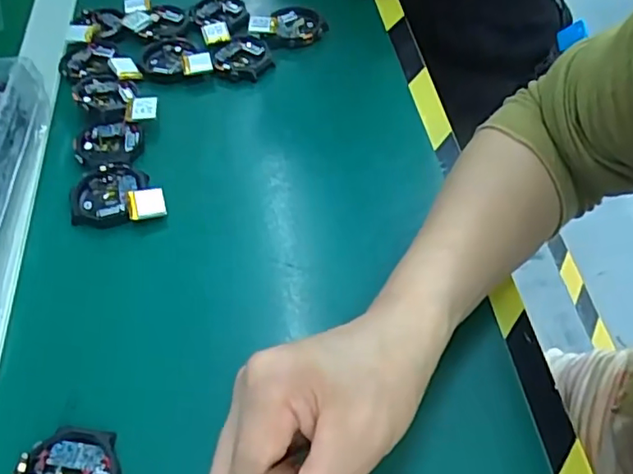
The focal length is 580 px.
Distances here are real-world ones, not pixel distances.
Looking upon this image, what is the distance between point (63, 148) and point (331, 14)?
0.868ft

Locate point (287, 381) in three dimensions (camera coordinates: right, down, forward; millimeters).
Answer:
(-11, 53, 215)

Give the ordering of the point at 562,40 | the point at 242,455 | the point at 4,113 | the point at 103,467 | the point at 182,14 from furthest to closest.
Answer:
the point at 562,40 > the point at 182,14 > the point at 4,113 > the point at 103,467 > the point at 242,455

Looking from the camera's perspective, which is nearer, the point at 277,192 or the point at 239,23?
the point at 277,192

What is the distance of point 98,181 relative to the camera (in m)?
0.403

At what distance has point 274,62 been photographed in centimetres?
48.3

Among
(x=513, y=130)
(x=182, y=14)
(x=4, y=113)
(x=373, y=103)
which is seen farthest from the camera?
(x=182, y=14)

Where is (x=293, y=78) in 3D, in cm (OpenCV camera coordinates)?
(-1.9, -13.1, 48.1)

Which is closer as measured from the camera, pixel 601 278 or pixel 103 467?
pixel 103 467

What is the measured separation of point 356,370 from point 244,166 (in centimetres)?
22.8

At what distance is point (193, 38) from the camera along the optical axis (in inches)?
19.43

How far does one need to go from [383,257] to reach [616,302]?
3.146 feet

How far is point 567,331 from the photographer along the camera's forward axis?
1.165 metres

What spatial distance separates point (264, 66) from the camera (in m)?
0.477

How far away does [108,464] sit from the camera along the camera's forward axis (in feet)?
0.932

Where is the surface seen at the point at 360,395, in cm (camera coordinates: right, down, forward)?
(1.6, 5.9, 21.9)

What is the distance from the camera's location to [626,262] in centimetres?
114.8

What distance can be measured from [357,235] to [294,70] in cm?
17.7

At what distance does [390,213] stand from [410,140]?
0.236 feet

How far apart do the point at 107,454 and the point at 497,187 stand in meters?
0.246

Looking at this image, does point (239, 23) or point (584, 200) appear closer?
point (584, 200)

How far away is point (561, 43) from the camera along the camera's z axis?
0.796 meters

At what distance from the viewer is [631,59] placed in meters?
0.271
